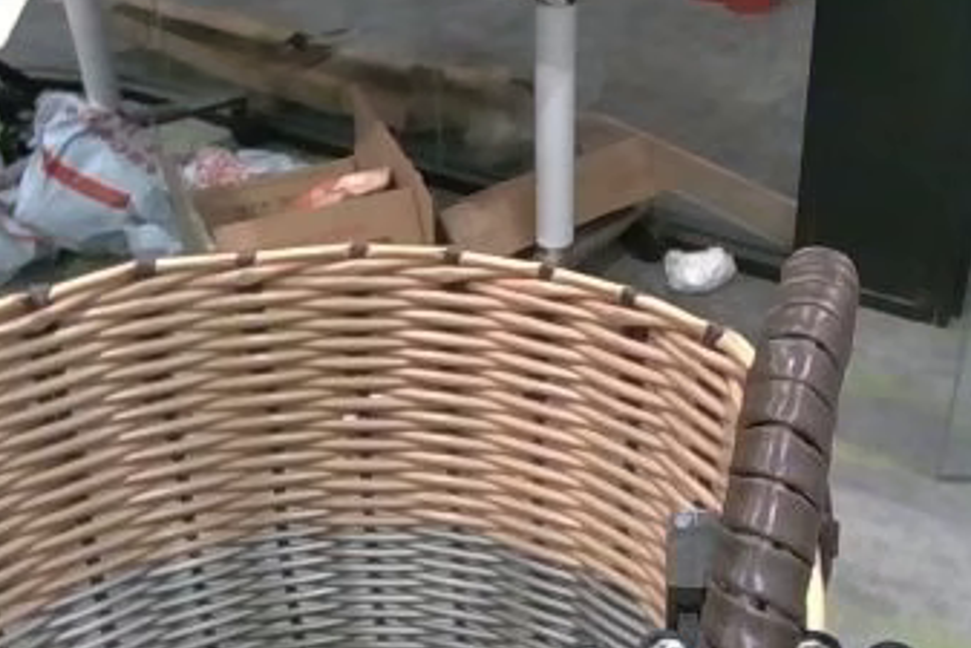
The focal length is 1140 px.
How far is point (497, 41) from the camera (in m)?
2.249
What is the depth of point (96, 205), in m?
1.867
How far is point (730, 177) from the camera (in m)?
2.040
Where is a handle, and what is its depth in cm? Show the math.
Location: (779, 496)
Edges: (727, 495), (832, 515)
Apparent size = sqrt((832 - 727)^2 + (515 - 495)^2) = 107 px
True size ≈ 1.4 cm
Distance from the camera = focal length * true size / apparent size = 1140 * 1.4 / 107 = 14.9 cm
